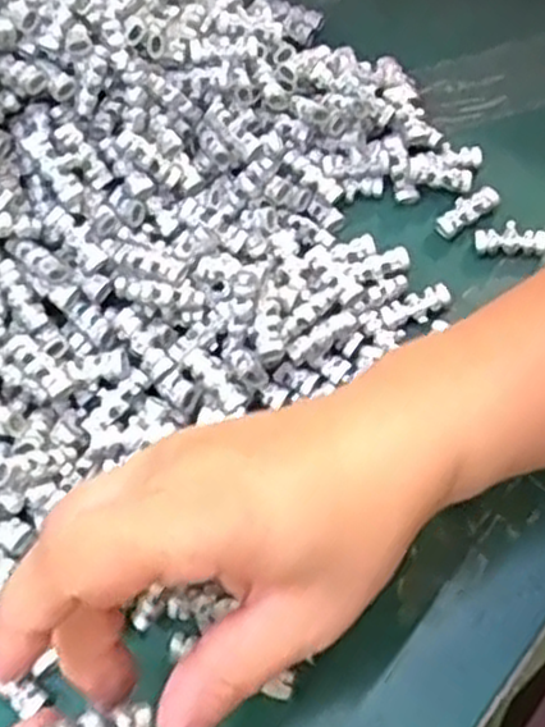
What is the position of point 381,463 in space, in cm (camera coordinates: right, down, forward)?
(3.2, 2.9, 26.4)

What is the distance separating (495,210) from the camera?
39.0cm

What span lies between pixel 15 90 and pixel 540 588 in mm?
283

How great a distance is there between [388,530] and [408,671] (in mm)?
76

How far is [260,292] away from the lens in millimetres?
359

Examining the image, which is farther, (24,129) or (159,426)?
(24,129)

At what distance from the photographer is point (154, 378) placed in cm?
35.7

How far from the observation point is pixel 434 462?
26.7cm

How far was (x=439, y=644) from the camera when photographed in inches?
12.38

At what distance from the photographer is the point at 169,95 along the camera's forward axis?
38.3 centimetres

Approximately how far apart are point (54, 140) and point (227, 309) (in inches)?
4.02

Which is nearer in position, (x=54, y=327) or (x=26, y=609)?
(x=26, y=609)

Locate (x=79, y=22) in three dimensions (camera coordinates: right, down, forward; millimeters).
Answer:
(-83, -147, 378)

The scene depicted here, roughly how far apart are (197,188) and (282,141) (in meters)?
0.044

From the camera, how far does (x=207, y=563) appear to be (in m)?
0.239

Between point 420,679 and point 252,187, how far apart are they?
201mm

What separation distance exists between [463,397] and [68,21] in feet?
0.767

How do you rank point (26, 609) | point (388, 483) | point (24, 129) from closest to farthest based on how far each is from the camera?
1. point (26, 609)
2. point (388, 483)
3. point (24, 129)

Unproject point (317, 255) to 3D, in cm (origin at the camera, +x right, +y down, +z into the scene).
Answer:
(1.9, -4.5, 37.3)

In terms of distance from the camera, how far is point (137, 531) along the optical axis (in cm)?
23.5

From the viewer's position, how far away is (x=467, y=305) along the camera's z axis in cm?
37.3

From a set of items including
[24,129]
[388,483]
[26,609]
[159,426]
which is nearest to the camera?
[26,609]

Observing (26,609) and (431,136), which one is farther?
(431,136)
